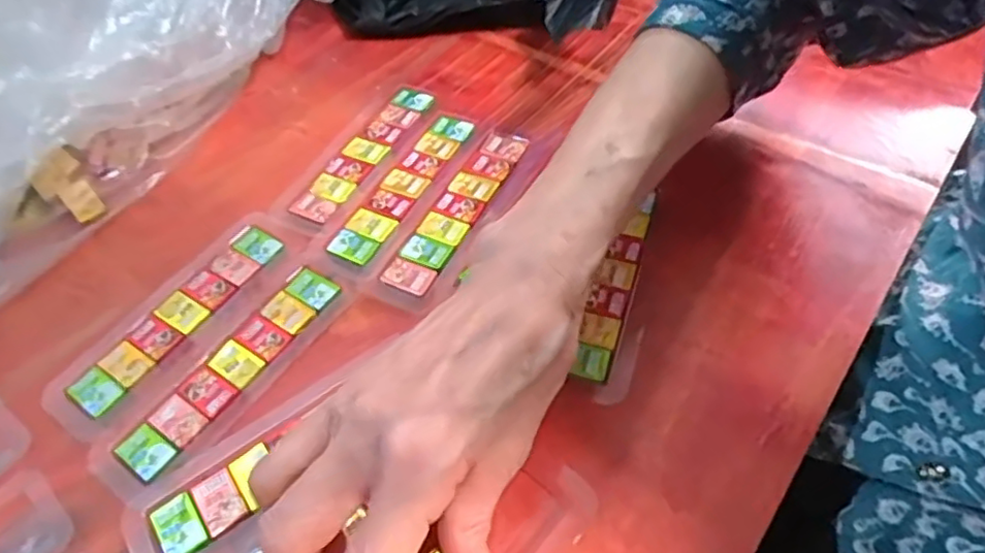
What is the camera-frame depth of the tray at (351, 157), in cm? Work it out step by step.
Opposite edges: (418, 90), (302, 220)
Physical size across the line of sight ≈ 10.6 cm
Size in the image = √((418 - 302)² + (220 - 90)²) = 174 px
Focal length ≈ 640 px
Depth = focal length × physical size / size in the image = 640 × 10.6 / 174 = 39.0 cm
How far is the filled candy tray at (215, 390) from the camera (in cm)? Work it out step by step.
Opposite edges: (107, 482), (317, 272)
Physical size across the line of sight ≈ 13.9 cm
Size in the image = √((317 - 107)² + (482 - 272)²) = 297 px
Depth = focal length × physical size / size in the image = 640 × 13.9 / 297 = 30.0 cm
